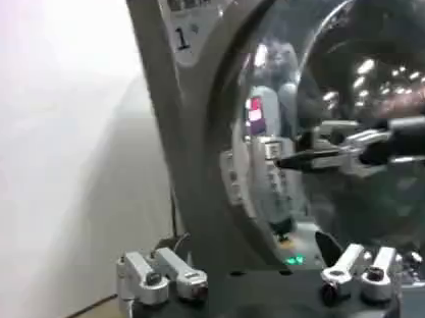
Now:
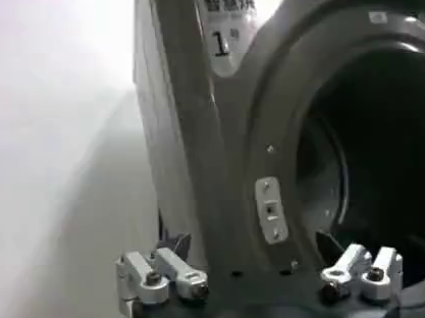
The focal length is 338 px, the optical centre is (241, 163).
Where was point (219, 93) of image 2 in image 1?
[184, 81]
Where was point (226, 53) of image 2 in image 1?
[187, 46]
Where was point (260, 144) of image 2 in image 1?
[221, 122]
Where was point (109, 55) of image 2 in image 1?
[116, 41]
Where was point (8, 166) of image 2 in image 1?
[36, 149]
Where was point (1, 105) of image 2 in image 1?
[25, 95]
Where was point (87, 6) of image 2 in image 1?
out of view
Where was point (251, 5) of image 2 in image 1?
[208, 2]
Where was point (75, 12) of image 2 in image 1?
[83, 3]
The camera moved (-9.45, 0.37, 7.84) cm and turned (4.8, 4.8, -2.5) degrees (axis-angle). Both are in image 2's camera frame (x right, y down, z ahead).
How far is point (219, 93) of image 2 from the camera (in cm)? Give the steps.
Match in image 1: (184, 81)
Lens distortion: small
Corrected for the turn = (184, 81) rotated by (-4.8, -4.8, 2.5) degrees = (159, 106)
Shift in x = 159 − 219 = -60 px
Pixels from centre = 159 − 241 = -82 px
Depth = (focal length × move right − pixels from centre × move ahead) ÷ shift = (338 × (-9.45) − (-82) × 7.84) ÷ (-60) = (-3194.1 − (-642.88)) ÷ (-60) = -2551.22 ÷ (-60) = 42.5 cm
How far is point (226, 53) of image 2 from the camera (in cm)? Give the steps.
Match in image 1: (187, 46)
Lens distortion: small
Corrected for the turn = (187, 46) rotated by (-4.8, -4.8, 2.5) degrees = (164, 72)
Shift in x = 164 − 226 = -62 px
Pixels from centre = 164 − 241 = -77 px
Depth = (focal length × move right − pixels from centre × move ahead) ÷ shift = (338 × (-9.45) − (-77) × 7.84) ÷ (-62) = (-3194.1 − (-603.68)) ÷ (-62) = -2590.42 ÷ (-62) = 41.8 cm
